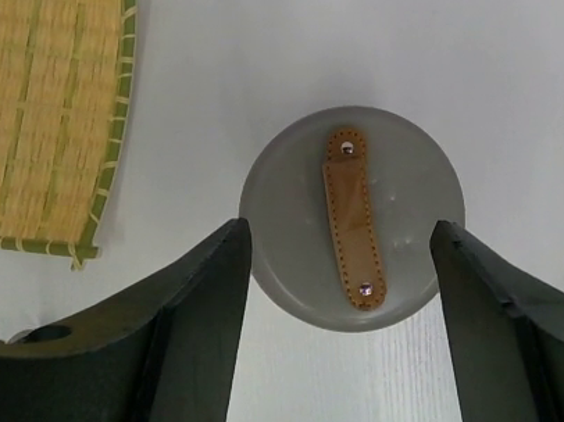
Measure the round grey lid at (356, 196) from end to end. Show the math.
True size ~ 10.3 cm
Edge pixels: (307, 321), (390, 113)
Apparent size = sqrt((390 - 307)**2 + (321 - 113)**2) = 224 px
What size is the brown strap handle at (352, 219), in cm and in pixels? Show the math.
True size ~ 8.2 cm
Edge pixels: (340, 130), (365, 310)
Apparent size = sqrt((365 - 340)**2 + (310 - 130)**2) = 182 px
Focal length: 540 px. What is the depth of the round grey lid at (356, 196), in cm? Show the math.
Depth = focal length * true size / apparent size = 540 * 10.3 / 224 = 24.8 cm
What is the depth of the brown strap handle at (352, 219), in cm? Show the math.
Depth = focal length * true size / apparent size = 540 * 8.2 / 182 = 24.3 cm
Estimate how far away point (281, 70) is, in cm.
41.4
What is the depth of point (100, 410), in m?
0.061
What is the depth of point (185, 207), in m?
0.403
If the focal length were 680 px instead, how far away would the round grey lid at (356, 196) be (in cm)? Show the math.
Depth = focal length * true size / apparent size = 680 * 10.3 / 224 = 31.3 cm
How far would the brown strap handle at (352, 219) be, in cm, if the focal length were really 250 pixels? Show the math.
Depth = focal length * true size / apparent size = 250 * 8.2 / 182 = 11.3 cm
